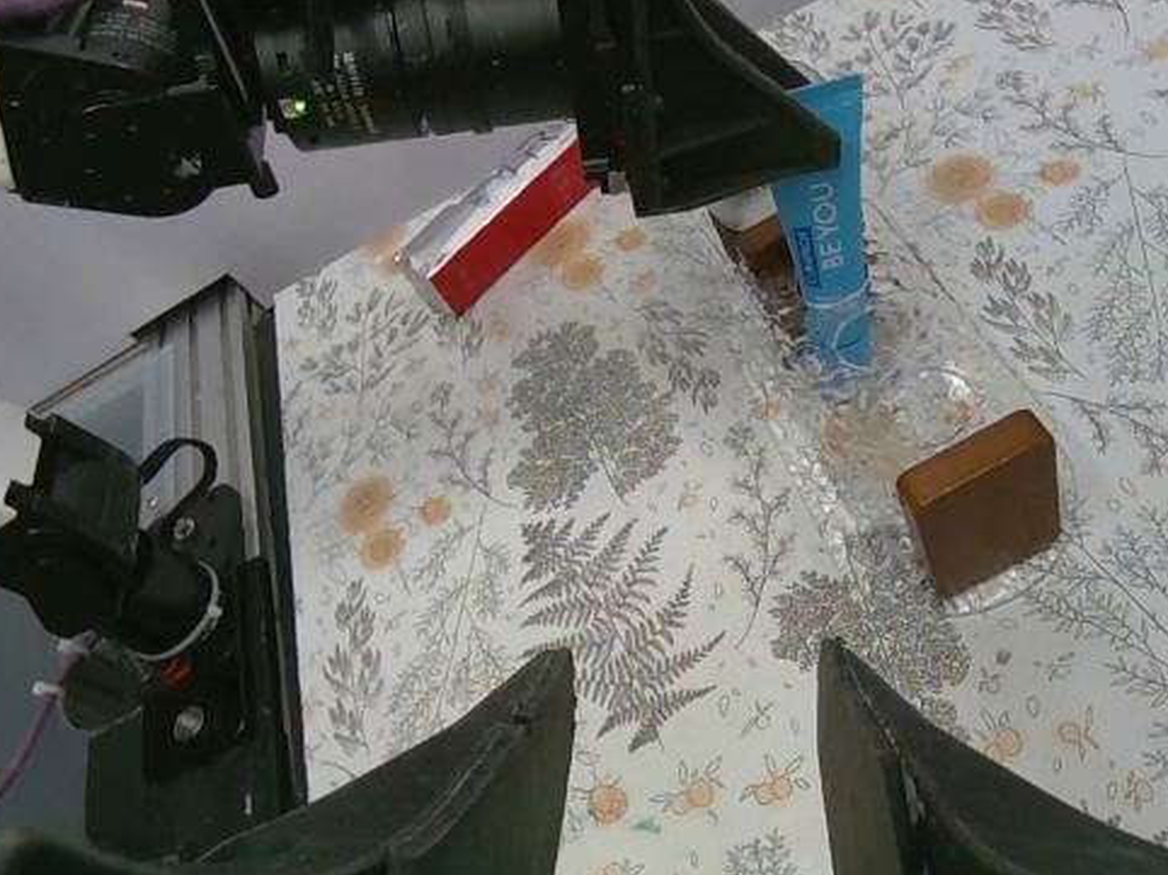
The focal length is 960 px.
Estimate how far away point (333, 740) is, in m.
0.500
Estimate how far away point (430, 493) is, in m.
0.568
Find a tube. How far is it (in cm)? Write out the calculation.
Pixel: (817, 207)
Opposite edges: (782, 224), (860, 220)
Size in the image = √((860 − 782)² + (224 − 220)²) = 78 px
Actual size ≈ 3.3 cm
Distance = focal length × actual size ÷ size in the image = 960 × 3.3 ÷ 78 = 40.6 cm
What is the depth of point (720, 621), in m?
0.458
